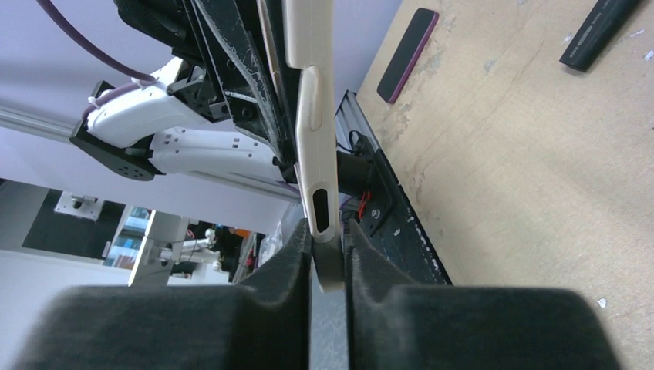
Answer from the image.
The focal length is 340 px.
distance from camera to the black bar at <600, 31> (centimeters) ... 24.0
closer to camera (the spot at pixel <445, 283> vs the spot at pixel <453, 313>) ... spot at pixel <453, 313>
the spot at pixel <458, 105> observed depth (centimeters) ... 38.8
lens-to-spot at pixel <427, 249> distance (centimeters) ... 37.3
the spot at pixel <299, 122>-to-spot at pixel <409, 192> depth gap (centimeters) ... 34.3
